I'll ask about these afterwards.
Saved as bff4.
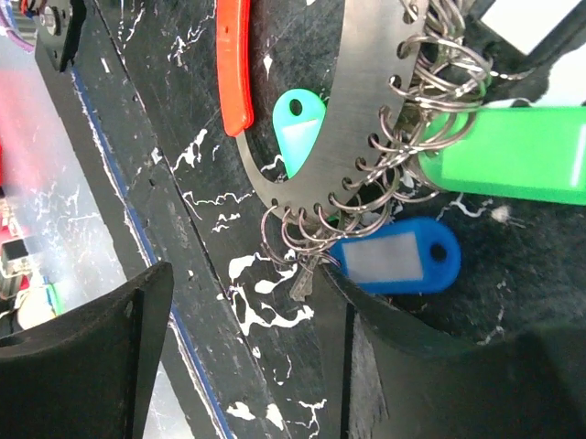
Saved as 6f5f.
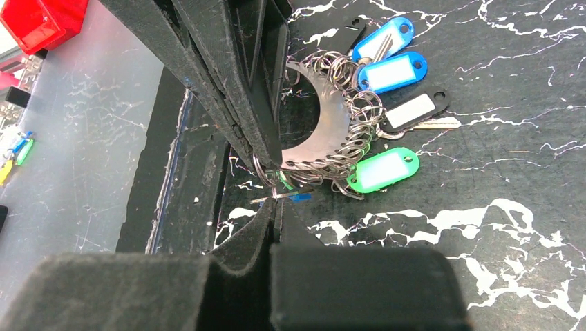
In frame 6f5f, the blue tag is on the right.
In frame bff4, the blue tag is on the right.
